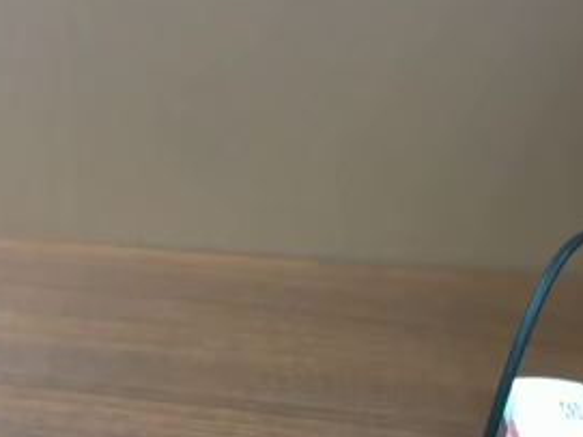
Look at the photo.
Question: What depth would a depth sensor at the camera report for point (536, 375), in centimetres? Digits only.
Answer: 48.4

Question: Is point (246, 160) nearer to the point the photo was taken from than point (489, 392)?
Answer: No

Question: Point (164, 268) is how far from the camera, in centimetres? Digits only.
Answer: 61.1

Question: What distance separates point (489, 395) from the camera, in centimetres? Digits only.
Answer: 45.7

